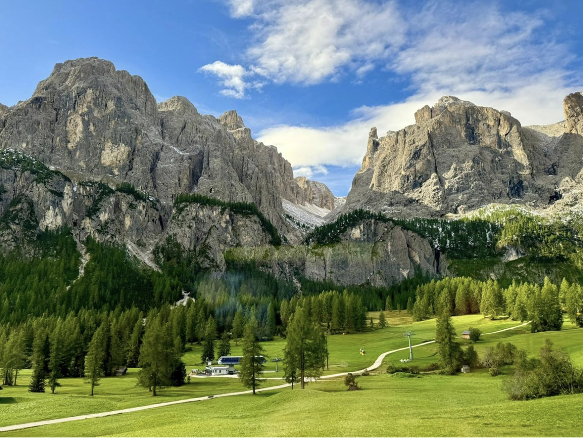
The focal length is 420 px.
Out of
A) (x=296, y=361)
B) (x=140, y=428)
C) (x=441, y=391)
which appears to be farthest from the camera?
(x=296, y=361)

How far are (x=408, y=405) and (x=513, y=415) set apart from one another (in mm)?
10824

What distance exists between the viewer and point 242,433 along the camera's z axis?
36.2m

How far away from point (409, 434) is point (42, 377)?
2650 inches

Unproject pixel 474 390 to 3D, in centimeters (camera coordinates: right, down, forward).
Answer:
(2282, 2151, 5291)

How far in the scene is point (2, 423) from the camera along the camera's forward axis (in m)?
47.4

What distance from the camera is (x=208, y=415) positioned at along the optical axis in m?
46.6

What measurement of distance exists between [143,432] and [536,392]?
39528 millimetres

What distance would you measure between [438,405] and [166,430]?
1054 inches

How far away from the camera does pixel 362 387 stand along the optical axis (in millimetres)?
60344

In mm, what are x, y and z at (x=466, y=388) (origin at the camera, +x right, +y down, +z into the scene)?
(22650, 22002, 54844)

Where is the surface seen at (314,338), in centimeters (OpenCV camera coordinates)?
(387, 2093, 7425)

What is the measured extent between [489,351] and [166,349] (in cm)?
5485

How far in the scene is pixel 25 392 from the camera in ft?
232

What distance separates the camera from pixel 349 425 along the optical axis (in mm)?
36250

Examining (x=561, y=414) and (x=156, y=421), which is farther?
(x=156, y=421)

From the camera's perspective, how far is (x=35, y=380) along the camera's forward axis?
72625mm

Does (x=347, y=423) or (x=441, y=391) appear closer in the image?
(x=347, y=423)

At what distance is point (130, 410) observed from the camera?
179ft

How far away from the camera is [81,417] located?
50.2m

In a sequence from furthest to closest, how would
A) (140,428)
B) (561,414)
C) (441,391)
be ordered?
(441,391) > (140,428) > (561,414)

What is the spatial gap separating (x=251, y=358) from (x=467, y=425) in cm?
4010

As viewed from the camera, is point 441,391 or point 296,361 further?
point 296,361
